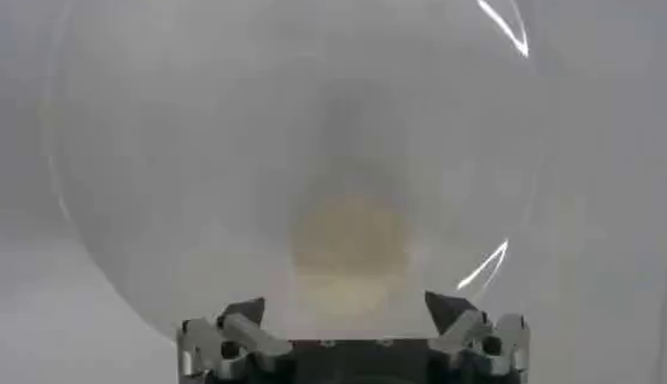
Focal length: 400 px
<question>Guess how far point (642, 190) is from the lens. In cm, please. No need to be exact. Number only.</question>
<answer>34</answer>
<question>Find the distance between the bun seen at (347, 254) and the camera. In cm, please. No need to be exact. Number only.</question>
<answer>27</answer>
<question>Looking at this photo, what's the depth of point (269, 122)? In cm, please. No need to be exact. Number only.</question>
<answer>24</answer>
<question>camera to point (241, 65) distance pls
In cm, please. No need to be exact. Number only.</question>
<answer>24</answer>
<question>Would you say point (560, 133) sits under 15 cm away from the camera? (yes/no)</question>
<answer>no</answer>
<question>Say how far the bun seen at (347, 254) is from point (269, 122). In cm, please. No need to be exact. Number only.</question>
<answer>10</answer>
